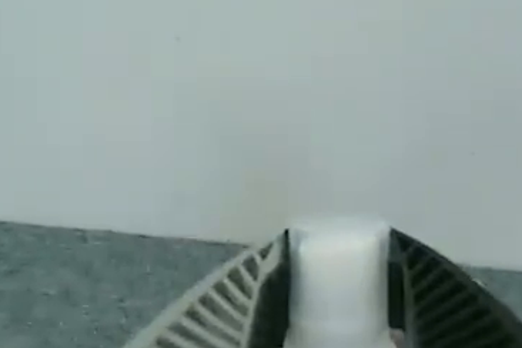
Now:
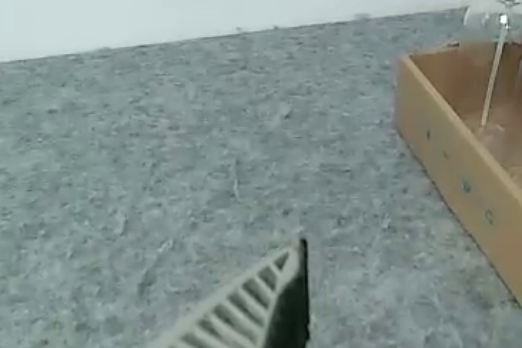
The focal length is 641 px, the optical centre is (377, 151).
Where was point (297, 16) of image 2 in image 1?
hidden
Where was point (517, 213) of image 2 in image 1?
out of view
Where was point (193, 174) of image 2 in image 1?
out of view
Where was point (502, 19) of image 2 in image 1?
hidden
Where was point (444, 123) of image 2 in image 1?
out of view
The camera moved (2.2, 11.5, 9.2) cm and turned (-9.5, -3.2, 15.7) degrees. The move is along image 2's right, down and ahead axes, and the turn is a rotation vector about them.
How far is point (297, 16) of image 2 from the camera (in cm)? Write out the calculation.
Same point in image 1: hidden, so can't triangulate
Depth ≈ 58.2 cm
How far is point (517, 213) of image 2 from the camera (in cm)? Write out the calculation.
Same point in image 1: out of view, so can't triangulate
Depth ≈ 31.1 cm
